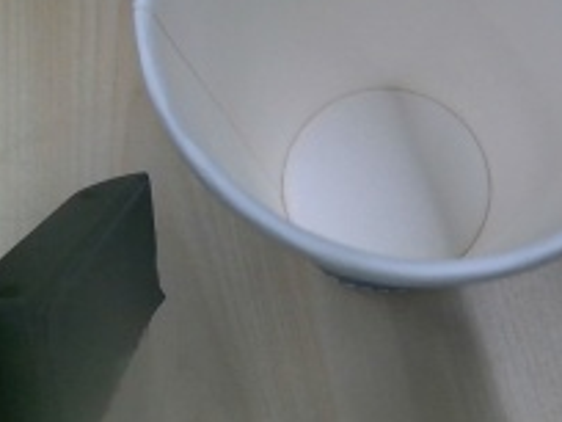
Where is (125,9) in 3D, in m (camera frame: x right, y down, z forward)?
(-0.049, -0.065, 0.192)

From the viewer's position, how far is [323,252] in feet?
0.226

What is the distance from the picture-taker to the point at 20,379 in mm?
68

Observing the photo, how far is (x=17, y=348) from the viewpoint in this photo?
0.067 m

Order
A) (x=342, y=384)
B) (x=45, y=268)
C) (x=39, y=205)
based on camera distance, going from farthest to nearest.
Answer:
(x=39, y=205)
(x=342, y=384)
(x=45, y=268)

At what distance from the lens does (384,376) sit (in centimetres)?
15.2

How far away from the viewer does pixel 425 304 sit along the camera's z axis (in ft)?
0.510

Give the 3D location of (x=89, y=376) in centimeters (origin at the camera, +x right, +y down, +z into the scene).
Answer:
(-2.3, 2.0, 7.8)

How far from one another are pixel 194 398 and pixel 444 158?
0.294ft

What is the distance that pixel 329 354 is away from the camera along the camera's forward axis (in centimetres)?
15.5

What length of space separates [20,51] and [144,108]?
4.7cm

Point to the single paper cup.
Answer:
(422, 45)

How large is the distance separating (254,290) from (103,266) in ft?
0.280

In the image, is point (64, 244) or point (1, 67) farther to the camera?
point (1, 67)

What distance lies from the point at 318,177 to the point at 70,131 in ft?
0.252

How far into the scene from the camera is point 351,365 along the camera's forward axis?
6.06 inches

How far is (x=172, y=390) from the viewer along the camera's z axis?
0.518 ft

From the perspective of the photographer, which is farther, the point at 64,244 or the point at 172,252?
the point at 172,252
